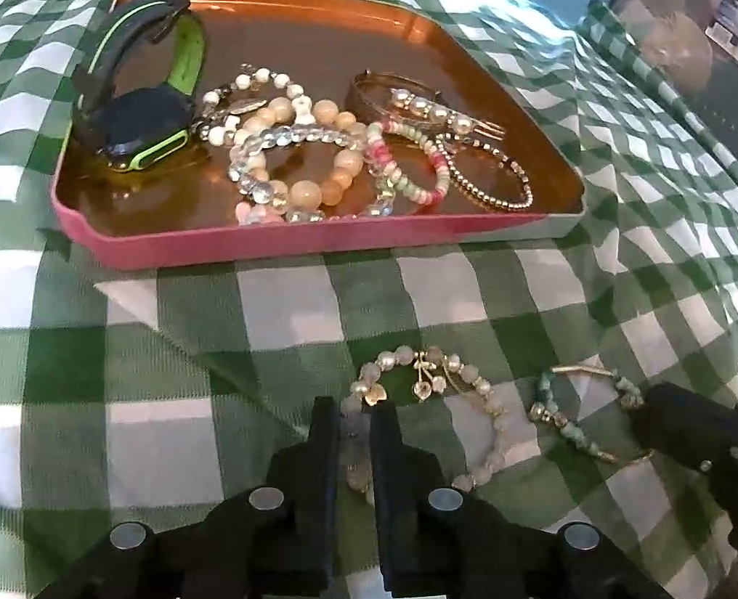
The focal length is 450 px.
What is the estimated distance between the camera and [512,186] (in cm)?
22.8

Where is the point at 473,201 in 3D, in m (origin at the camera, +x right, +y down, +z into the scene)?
(0.051, -0.047, 0.209)

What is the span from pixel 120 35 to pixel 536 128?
0.230 metres

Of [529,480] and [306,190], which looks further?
[306,190]

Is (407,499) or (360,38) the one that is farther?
(360,38)

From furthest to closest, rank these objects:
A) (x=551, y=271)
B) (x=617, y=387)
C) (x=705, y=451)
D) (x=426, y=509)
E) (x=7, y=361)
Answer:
(x=551, y=271), (x=617, y=387), (x=705, y=451), (x=7, y=361), (x=426, y=509)

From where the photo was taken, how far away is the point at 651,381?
18.1 cm

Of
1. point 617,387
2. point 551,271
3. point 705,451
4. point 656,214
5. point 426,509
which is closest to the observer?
point 426,509

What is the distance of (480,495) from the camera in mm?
128

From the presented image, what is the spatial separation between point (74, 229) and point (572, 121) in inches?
12.63

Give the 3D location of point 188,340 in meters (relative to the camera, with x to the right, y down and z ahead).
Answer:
(-0.055, 0.013, 0.129)

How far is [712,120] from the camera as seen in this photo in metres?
0.416

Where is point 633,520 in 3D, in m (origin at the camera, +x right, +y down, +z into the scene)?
(0.104, 0.086, 0.136)

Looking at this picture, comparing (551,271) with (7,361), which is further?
(551,271)

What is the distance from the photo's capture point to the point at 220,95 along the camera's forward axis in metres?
0.196

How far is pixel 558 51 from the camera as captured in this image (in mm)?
426

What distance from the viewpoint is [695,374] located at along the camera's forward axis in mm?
189

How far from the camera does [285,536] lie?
6.8 cm

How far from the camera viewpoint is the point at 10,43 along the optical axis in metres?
0.182

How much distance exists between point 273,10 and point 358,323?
272 millimetres

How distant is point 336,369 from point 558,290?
0.112 metres

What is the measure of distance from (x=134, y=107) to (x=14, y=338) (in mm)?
106

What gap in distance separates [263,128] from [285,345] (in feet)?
0.333
